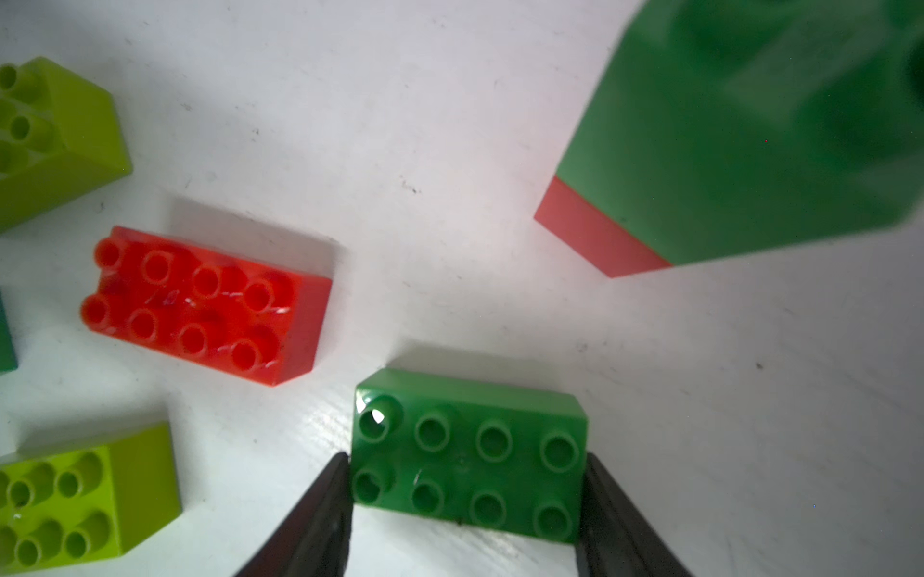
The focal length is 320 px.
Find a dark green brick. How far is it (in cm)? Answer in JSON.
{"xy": [468, 464], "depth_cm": 8.4}
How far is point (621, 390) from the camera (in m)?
0.106
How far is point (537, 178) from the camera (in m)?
0.109
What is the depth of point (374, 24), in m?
0.114
